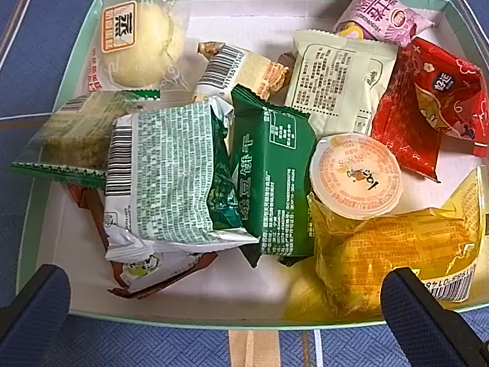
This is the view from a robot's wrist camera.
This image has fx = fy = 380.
**Question:** Would rotating the camera to the left push the cream packet seen at (338, 82) further from the centre of view?
**Answer:** Yes

**Question:** Would a leftward swipe starting at the round orange-lidded jelly cup, as seen by the camera, head toward the pale green barcode packet seen at (170, 183)?
**Answer:** Yes

**Question:** Suppose the cream packet seen at (338, 82) is centered in the frame; which way should the camera turn to center the red packet seen at (436, 107) instead, left or right?
**Answer:** Right

**Question:** If a caption for this image read 'the red packet seen at (436, 107) is on the left, the pale green barcode packet seen at (170, 183) is on the right', would the caption contain an error?
**Answer:** Yes

**Question:** Turn the image a quarter turn anticlockwise: which of the cream packet seen at (338, 82) or the pale green barcode packet seen at (170, 183) is then nearer the right-hand edge?
**Answer:** The pale green barcode packet

**Question:** A scanner reads this picture one horizontal line at a time, beginning with the bottom line. Which of the dark green packet seen at (274, 171) or the pink packet seen at (384, 15) does it reach first?
**Answer:** The dark green packet

